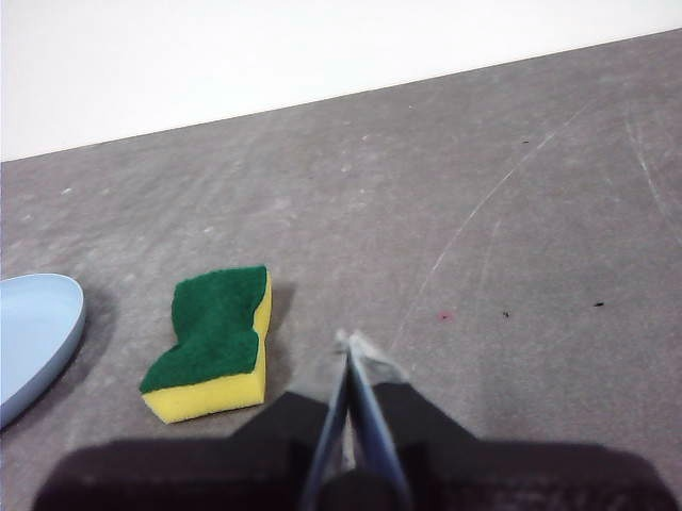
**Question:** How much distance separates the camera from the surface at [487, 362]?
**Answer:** 26.8cm or so.

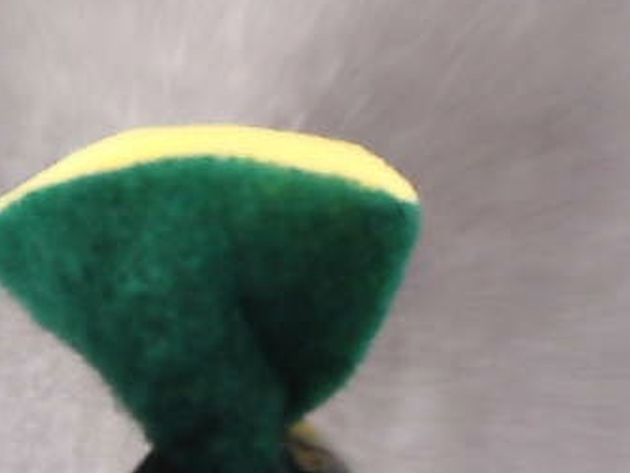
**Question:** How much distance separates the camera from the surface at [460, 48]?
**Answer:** 27.4cm or so.

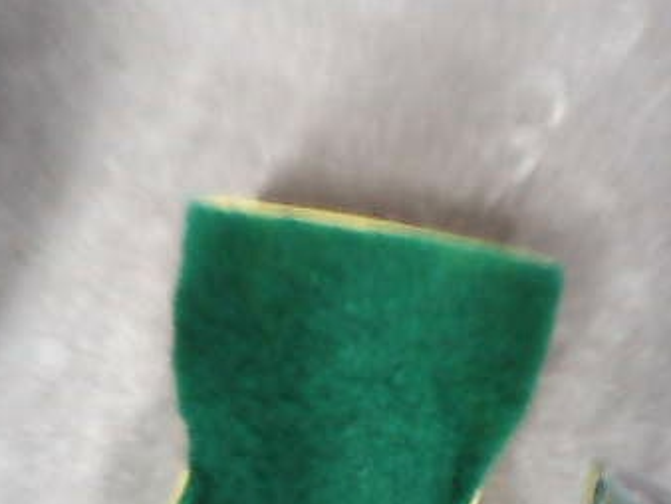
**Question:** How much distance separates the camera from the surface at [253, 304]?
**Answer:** 15.4cm or so.

